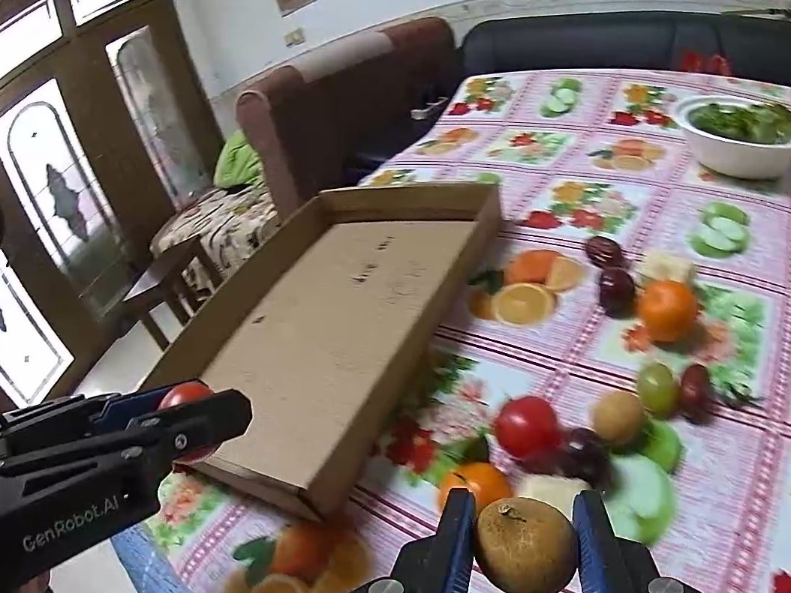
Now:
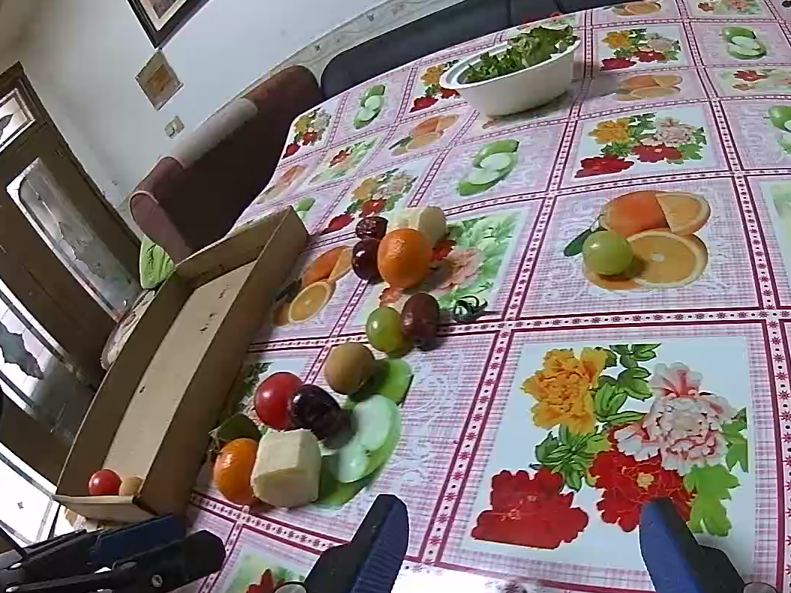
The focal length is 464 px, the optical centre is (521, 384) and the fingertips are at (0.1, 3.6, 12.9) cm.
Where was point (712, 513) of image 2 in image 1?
out of view
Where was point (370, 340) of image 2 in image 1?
[639, 392]
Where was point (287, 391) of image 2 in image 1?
[549, 425]
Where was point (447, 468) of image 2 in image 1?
[728, 556]
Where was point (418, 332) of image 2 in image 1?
[694, 404]
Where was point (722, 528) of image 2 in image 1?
out of view
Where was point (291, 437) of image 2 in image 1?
[572, 487]
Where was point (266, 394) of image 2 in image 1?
[517, 419]
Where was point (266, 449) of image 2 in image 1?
[541, 494]
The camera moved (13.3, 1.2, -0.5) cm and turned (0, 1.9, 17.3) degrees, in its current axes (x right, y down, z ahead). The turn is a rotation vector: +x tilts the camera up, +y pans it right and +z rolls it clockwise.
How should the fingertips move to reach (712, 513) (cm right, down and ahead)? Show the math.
Same point in image 1: out of view, so can't triangulate
Depth ≈ 13.6 cm
Right of the camera ≈ 6.2 cm
Down from the camera ≈ 4.1 cm
Offset = (right, down, depth) - fingertips = (6.2, 4.1, 13.6) - (0.1, 3.6, 12.9) = (6.1, 0.5, 0.7) cm
If I closed now, would that point be between the fingertips? no
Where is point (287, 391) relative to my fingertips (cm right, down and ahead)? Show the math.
Same point in image 1: (549, 425)
Lens distortion: too large to triangulate
Depth ≈ 21.9 cm
Right of the camera ≈ -12.2 cm
Down from the camera ≈ 0.4 cm
Offset = (right, down, depth) - fingertips = (-12.2, 0.4, 21.9) - (0.1, 3.6, 12.9) = (-12.3, -3.2, 9.0) cm
If I closed now, would that point be between the fingertips? no
